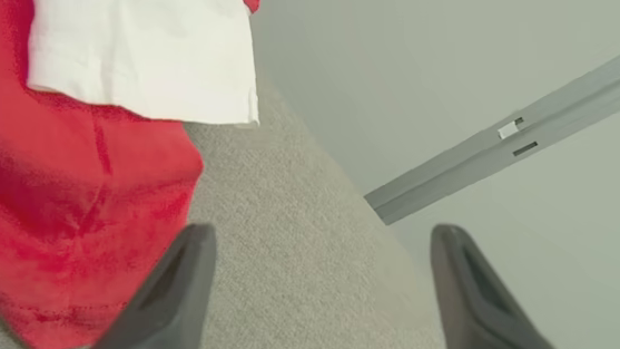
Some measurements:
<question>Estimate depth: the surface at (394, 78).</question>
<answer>Approx. 29.3 inches</answer>
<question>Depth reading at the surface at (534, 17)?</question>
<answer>Approx. 27.0 inches</answer>
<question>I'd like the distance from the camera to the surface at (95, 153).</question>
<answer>Approx. 7.3 inches</answer>
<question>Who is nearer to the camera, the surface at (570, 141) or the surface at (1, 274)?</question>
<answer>The surface at (1, 274)</answer>
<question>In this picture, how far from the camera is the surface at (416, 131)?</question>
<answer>Approx. 30.8 inches</answer>
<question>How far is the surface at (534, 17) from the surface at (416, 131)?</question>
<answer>Approx. 8.1 inches</answer>
